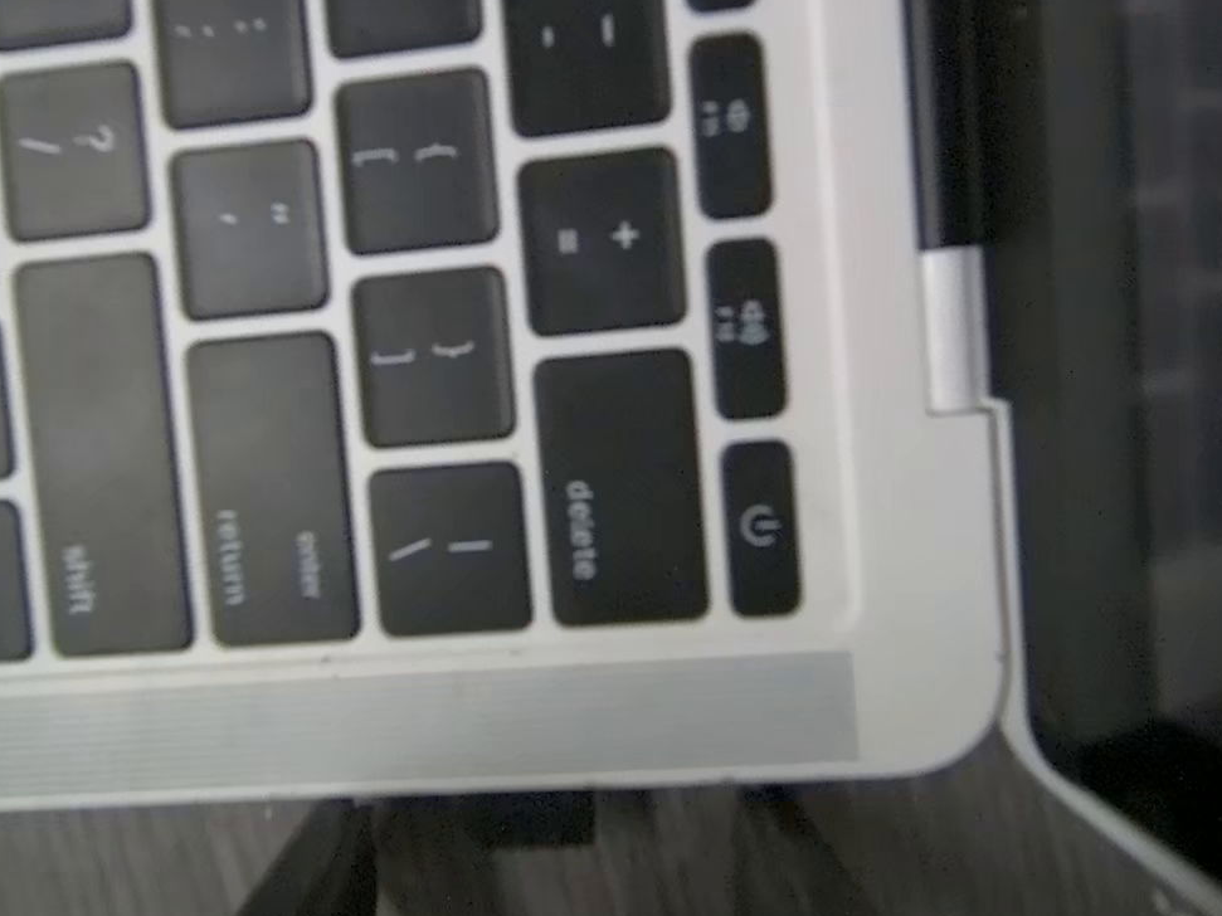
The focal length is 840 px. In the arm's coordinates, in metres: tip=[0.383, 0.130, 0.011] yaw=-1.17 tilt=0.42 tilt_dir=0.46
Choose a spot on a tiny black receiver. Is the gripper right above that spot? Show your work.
Tiny black receiver: pixel (529, 823)
Where the gripper would land: (573, 826)
Gap right in the image ≈ -0.005 m
Gap up in the image ≈ 0.002 m
Image right, in the arm's axes = (cos(yaw), sin(yaw)) = (cos(-1.17), sin(-1.17)) = (0.390, -0.921)
Image up, in the arm's axes = (-sin(yaw), cos(yaw)) = (0.921, 0.390)
Move = gap right * image right + gap up * image up = -0.005 * (0.390, -0.921) + 0.002 * (0.921, 0.390) = (0.000, 0.005) m
New position = tip + move = (0.383, 0.130) + (0.000, 0.005) = (0.383, 0.135) m
Distance to move = sqrt(0.000^2 + 0.005^2) = 0.005 m
Lined up (within 0.02 m)? 0.005 < 0.02, so yes
